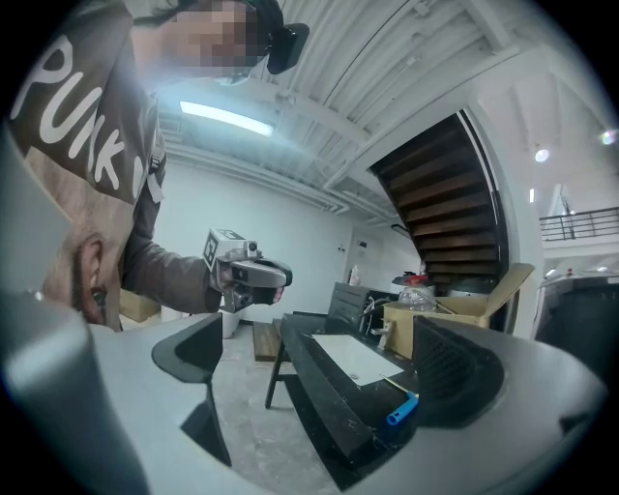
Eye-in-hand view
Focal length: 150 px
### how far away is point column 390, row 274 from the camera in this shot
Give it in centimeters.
394.6 cm

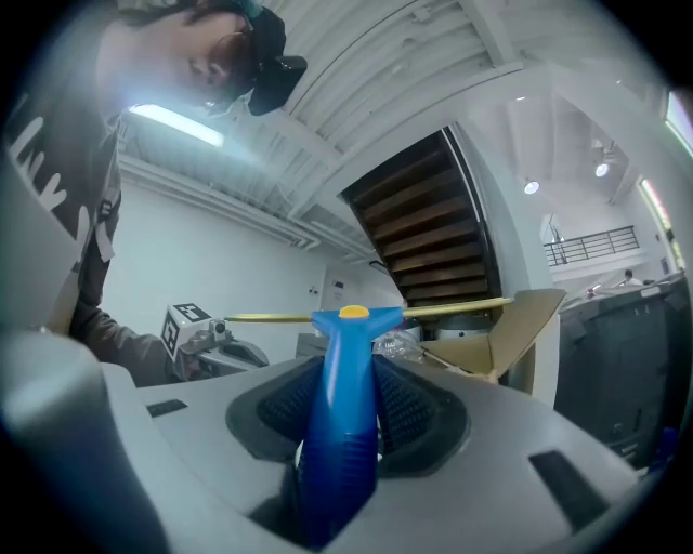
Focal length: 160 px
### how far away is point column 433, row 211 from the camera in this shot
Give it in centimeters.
158.1 cm

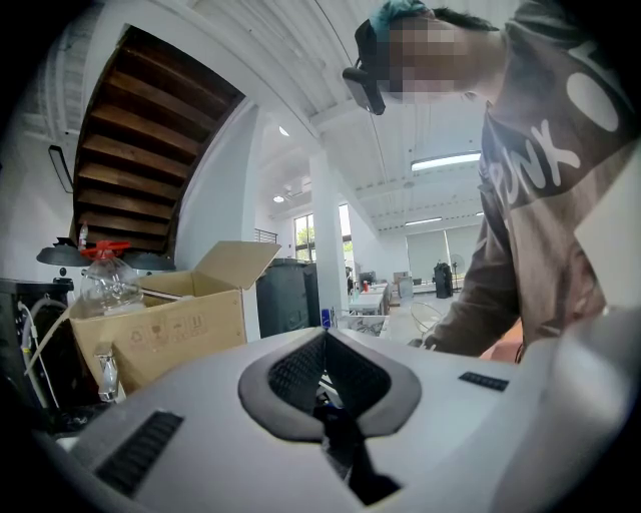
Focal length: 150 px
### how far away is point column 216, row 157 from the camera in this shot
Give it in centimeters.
122.8 cm

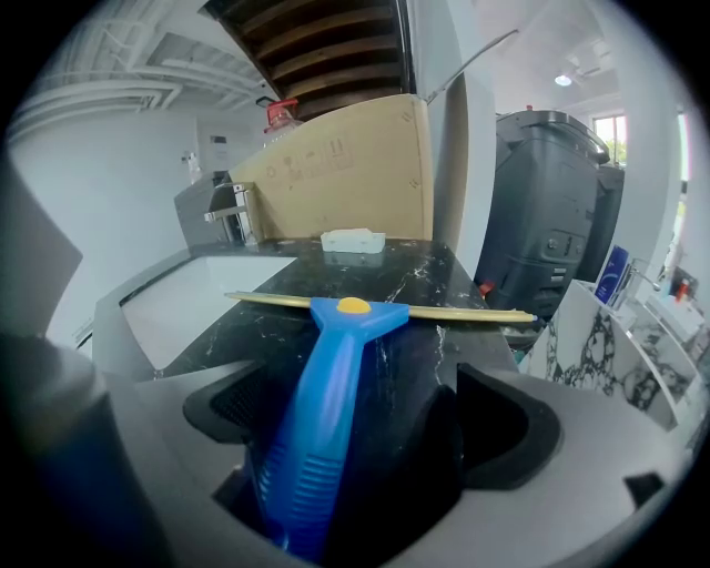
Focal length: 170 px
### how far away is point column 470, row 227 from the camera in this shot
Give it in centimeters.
49.7 cm

